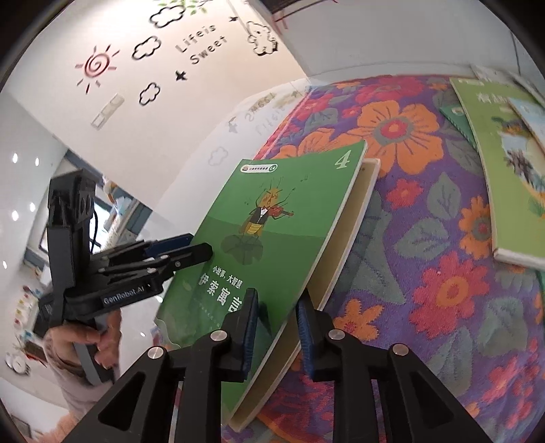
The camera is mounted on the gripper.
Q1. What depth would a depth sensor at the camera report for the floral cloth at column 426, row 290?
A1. 90 mm

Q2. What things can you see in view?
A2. I can see green books, a floral cloth, a white surface with doodles on it, black gripper jaws and a person's hand holding a black handle.

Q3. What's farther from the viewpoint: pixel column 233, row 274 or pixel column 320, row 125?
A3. Pixel column 320, row 125

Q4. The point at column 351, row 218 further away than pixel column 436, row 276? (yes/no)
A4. Yes

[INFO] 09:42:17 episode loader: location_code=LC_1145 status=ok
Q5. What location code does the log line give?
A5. The log line gives the location code LC_1145.

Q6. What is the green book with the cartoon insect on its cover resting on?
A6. The floral cloth.

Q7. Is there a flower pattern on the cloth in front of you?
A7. Yes, there is.

